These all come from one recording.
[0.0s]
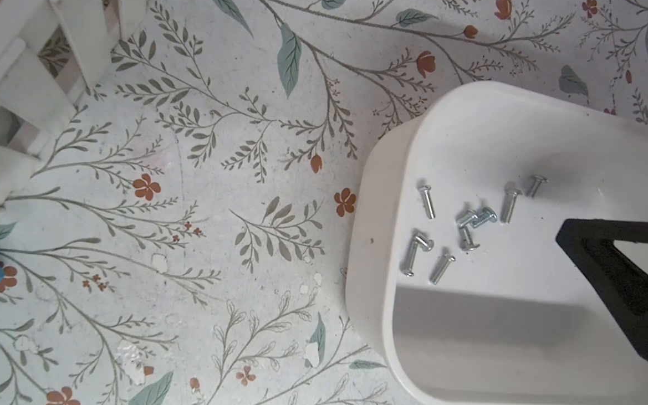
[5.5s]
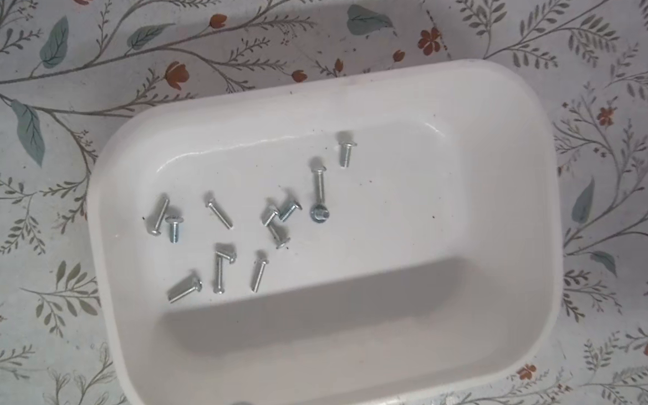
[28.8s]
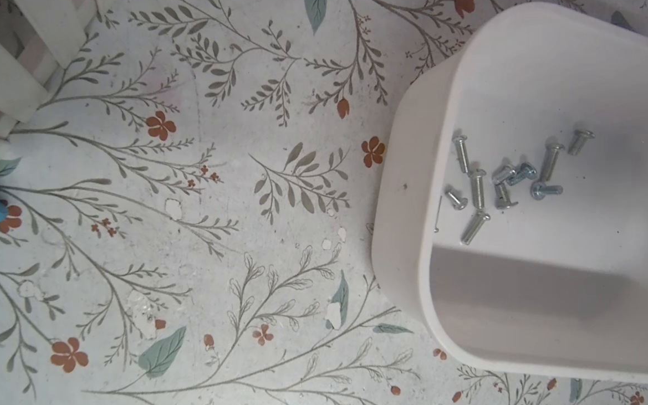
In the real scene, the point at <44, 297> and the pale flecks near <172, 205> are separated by 8.0cm, point to point.
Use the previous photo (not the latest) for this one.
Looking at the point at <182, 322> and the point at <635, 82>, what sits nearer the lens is the point at <182, 322>.
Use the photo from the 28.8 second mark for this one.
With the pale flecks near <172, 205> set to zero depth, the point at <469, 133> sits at 7.0cm.
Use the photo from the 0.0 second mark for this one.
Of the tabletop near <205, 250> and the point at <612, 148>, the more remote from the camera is the point at <612, 148>.
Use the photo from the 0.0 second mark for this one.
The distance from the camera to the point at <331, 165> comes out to 25.1cm.
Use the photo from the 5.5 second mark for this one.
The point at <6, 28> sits 20.3cm from the camera.
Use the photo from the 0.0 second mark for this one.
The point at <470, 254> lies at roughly 29.3cm from the camera.
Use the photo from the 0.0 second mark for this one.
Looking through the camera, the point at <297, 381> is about 24.2cm away.
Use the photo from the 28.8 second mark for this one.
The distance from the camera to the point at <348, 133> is 23.5cm.
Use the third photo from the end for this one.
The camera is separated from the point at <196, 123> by 21.4cm.
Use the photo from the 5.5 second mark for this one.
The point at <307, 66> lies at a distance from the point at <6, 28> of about 18.6cm.
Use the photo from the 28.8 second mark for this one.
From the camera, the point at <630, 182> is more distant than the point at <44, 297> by 14.7cm.
